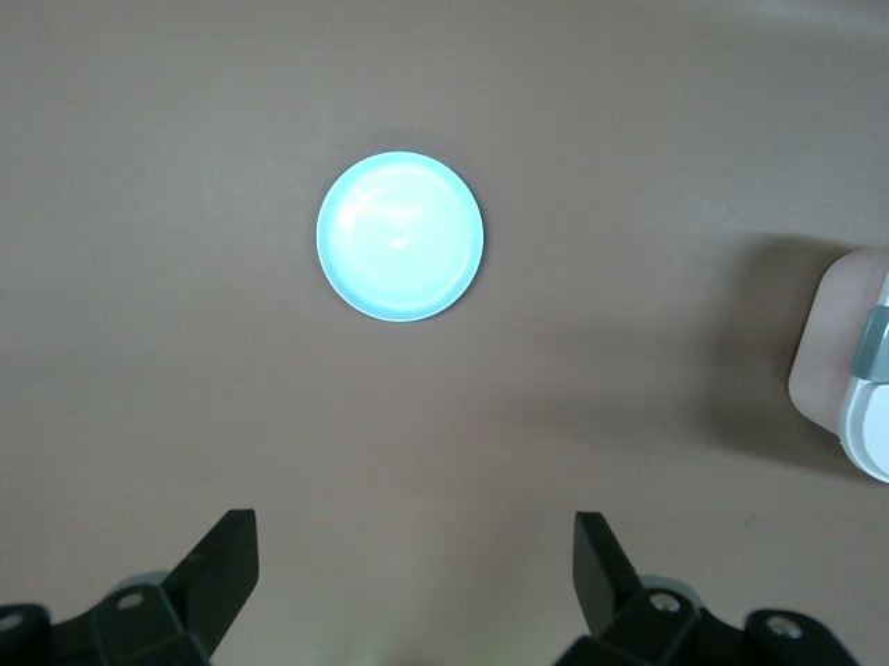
the blue plate span across: 184 mm
